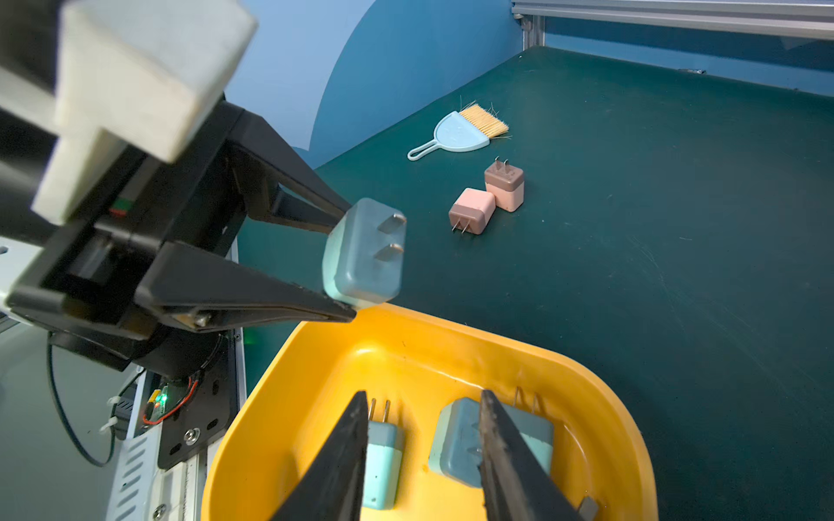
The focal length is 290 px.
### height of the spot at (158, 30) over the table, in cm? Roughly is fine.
26 cm

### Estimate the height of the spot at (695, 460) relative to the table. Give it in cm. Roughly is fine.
0 cm

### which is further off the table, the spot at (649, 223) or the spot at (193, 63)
the spot at (193, 63)

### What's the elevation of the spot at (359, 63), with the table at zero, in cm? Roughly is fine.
12 cm

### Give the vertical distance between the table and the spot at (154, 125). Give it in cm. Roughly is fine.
24 cm

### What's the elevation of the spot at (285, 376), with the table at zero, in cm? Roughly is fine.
5 cm

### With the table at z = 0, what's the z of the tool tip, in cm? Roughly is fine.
16 cm

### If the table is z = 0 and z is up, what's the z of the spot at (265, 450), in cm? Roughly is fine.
3 cm

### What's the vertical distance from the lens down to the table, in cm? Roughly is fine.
26 cm

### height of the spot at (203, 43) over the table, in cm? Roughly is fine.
25 cm

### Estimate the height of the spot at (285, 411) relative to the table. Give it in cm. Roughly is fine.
3 cm

